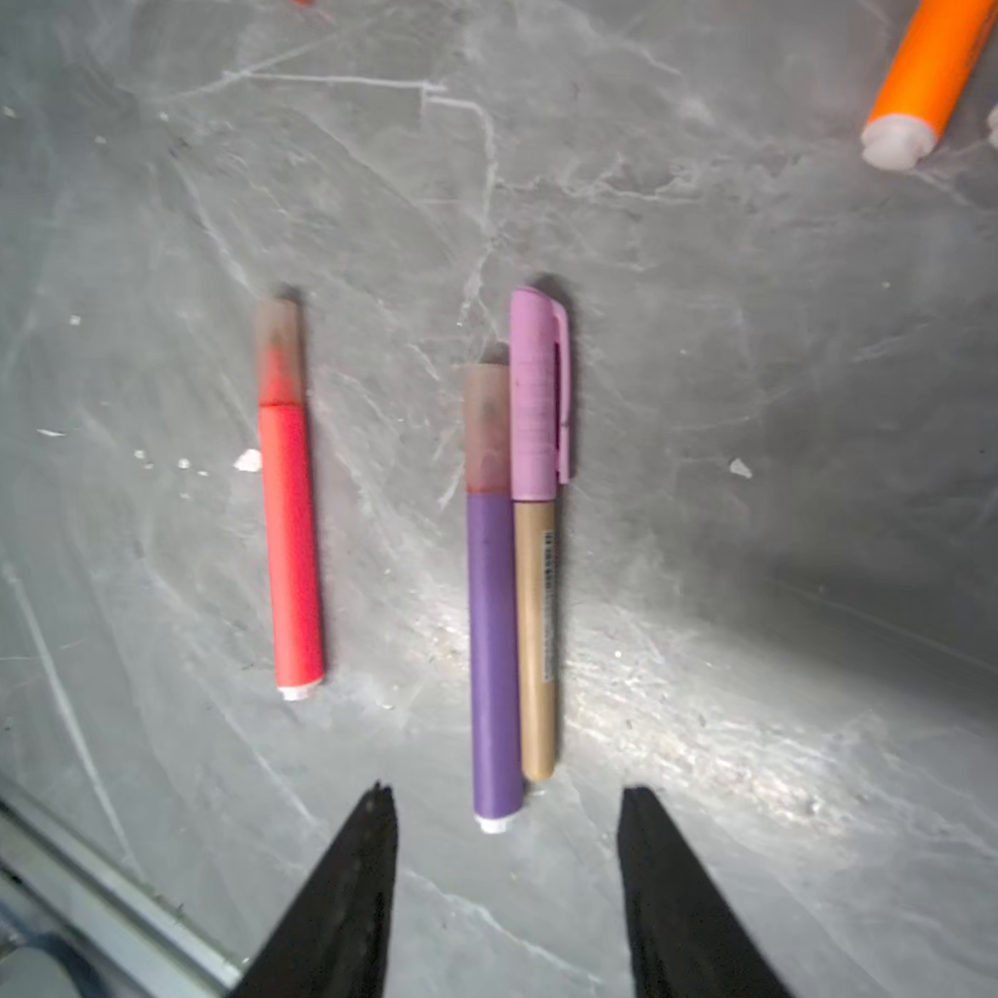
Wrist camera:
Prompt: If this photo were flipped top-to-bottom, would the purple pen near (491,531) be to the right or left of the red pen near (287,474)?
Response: right

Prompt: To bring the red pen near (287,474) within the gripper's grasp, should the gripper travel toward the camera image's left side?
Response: yes

